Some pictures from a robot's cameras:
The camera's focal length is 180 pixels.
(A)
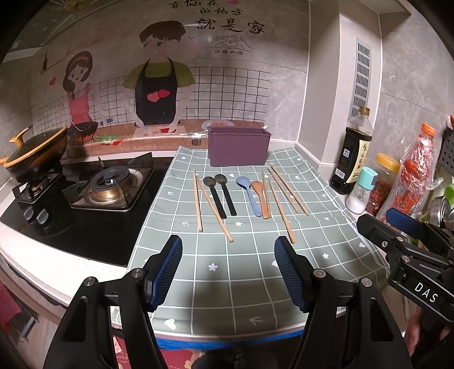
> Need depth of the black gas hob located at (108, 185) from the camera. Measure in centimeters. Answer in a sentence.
In camera coordinates, the black gas hob located at (108, 185) has a depth of 37.1 cm.
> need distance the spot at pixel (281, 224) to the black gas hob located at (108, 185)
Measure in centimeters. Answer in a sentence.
A string stretched from the spot at pixel (281, 224) to the black gas hob located at (108, 185) would measure 42.5 cm.
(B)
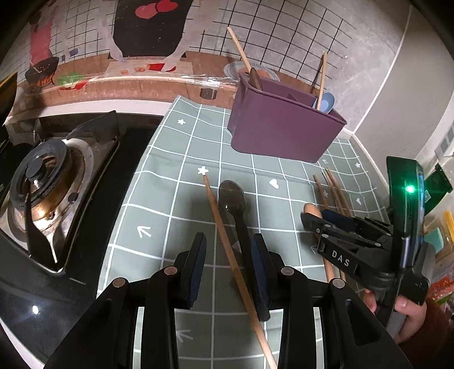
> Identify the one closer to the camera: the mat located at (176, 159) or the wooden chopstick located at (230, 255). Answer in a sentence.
The mat located at (176, 159) and the wooden chopstick located at (230, 255) differ in depth, and the closer of them is the wooden chopstick.
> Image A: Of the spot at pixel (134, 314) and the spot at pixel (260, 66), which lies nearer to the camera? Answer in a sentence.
From the camera's viewpoint, the closer of the spot at pixel (134, 314) and the spot at pixel (260, 66) is the spot at pixel (134, 314).
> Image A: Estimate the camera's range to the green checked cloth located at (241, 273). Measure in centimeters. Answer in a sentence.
The green checked cloth located at (241, 273) has a depth from the camera of 24.8 cm.
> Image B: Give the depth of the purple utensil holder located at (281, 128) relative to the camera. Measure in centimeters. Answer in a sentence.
Looking through the camera, the purple utensil holder located at (281, 128) is about 23.5 cm away.
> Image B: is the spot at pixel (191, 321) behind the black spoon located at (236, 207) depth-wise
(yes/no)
no
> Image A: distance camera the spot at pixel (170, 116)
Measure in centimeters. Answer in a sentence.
The scene depth at the spot at pixel (170, 116) is 56.9 cm.
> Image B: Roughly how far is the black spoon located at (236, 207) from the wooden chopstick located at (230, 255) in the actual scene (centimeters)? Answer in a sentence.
The distance of the black spoon located at (236, 207) from the wooden chopstick located at (230, 255) is about 5.9 cm.
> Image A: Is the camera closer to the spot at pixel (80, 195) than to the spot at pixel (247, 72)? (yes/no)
yes
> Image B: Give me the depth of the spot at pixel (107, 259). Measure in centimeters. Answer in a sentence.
The camera sees the spot at pixel (107, 259) at a depth of 12.4 cm.
